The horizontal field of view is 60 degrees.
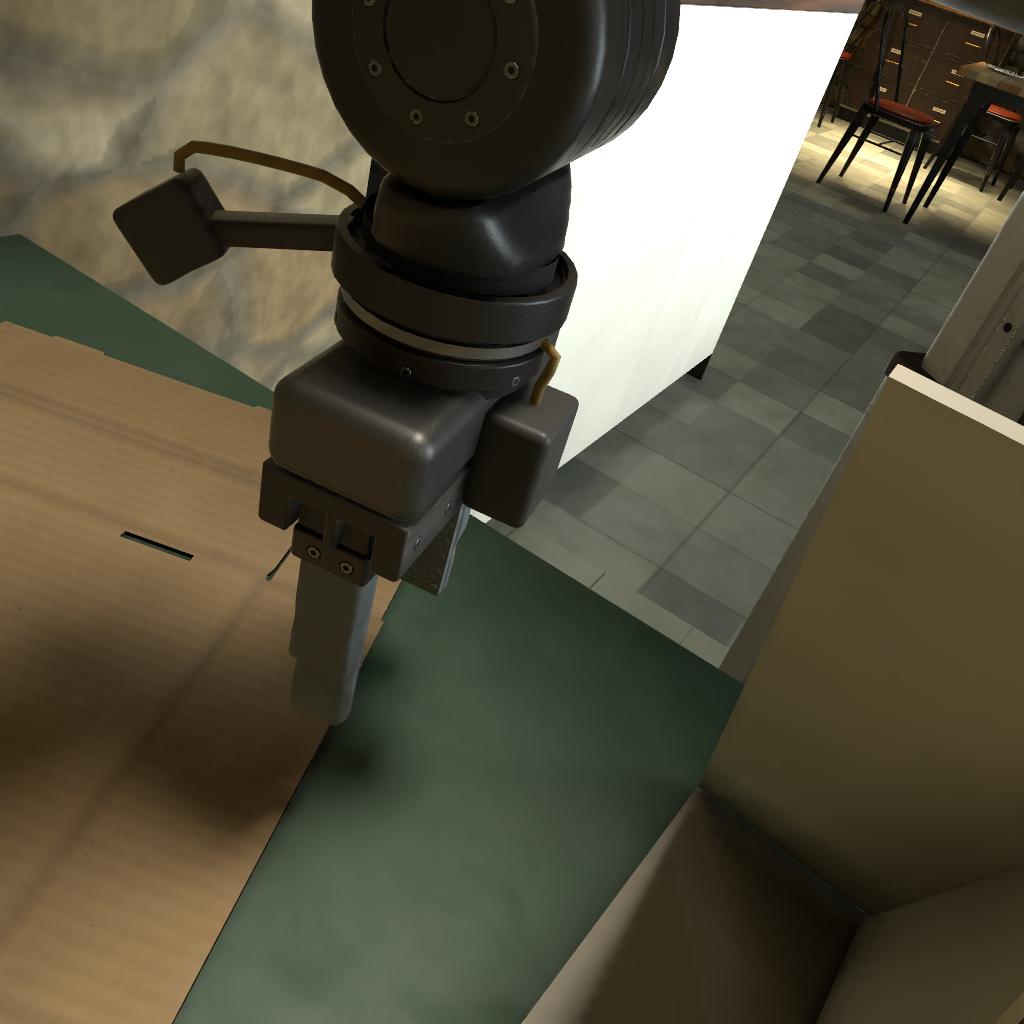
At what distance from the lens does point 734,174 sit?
183.5cm

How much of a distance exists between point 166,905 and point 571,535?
5.100ft

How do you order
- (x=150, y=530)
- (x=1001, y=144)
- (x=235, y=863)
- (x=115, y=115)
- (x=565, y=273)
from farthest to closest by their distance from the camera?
(x=1001, y=144) → (x=115, y=115) → (x=150, y=530) → (x=235, y=863) → (x=565, y=273)

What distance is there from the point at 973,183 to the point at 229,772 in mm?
6992

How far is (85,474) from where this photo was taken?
0.461 meters

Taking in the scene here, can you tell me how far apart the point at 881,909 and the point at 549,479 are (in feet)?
0.738

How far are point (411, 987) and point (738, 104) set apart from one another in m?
1.679

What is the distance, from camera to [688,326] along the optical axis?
2.147 meters

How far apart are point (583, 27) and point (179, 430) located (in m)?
0.393

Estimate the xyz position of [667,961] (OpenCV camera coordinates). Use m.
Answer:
(0.058, 0.168, 0.332)

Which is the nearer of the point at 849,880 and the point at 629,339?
the point at 849,880

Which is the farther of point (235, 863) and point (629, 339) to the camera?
point (629, 339)

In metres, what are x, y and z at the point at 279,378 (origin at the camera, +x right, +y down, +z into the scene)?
(-0.279, -0.160, 1.066)

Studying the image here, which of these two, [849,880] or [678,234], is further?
[678,234]

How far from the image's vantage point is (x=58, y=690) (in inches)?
14.10

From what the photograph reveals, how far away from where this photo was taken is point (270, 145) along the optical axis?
86.5 cm

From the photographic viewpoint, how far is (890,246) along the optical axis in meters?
4.245

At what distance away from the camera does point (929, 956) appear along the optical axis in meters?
0.254

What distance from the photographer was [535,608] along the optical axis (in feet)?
1.545

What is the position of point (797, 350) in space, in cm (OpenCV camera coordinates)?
(94.3, -53.4, 293.1)

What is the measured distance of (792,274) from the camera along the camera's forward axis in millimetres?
3542

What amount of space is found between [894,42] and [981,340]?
714.3cm

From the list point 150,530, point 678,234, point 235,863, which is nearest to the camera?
point 235,863
